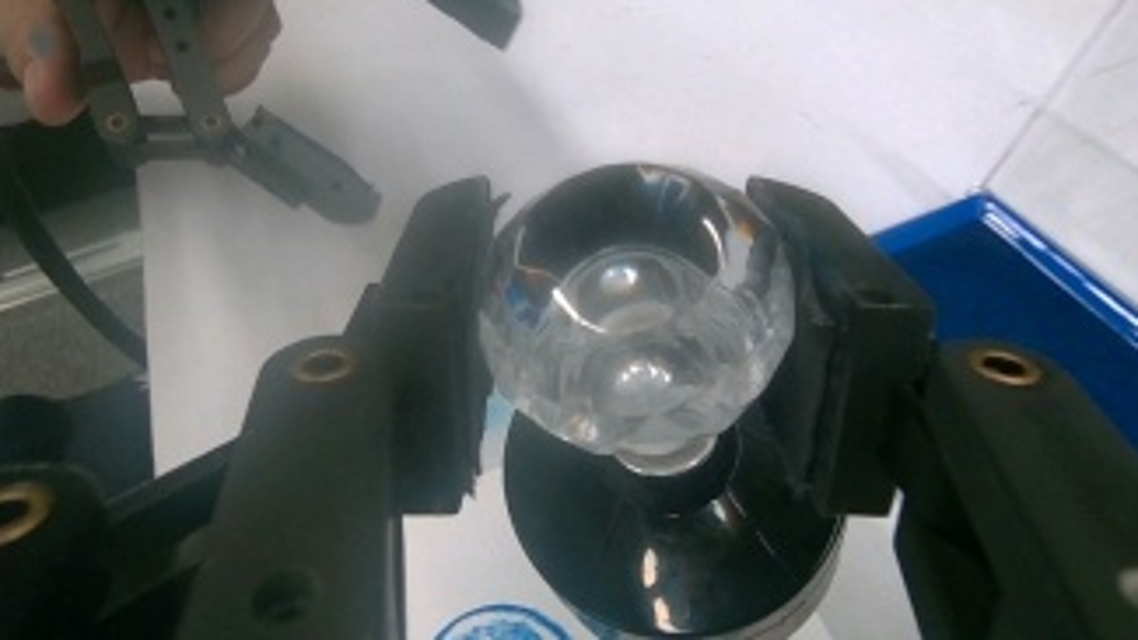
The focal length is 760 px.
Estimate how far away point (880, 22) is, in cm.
36.2
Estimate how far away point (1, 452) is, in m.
0.252
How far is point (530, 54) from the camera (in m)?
0.360
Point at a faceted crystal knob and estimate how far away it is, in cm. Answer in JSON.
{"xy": [635, 313], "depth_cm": 8.4}
